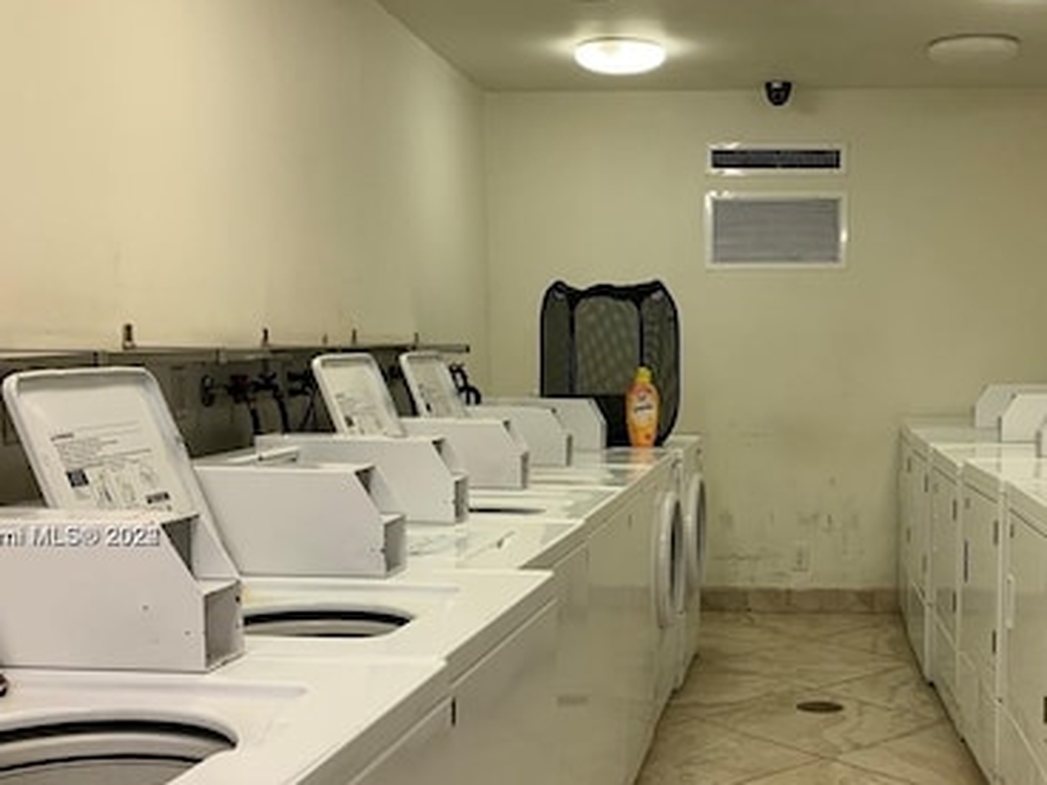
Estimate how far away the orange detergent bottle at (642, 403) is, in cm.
458.2
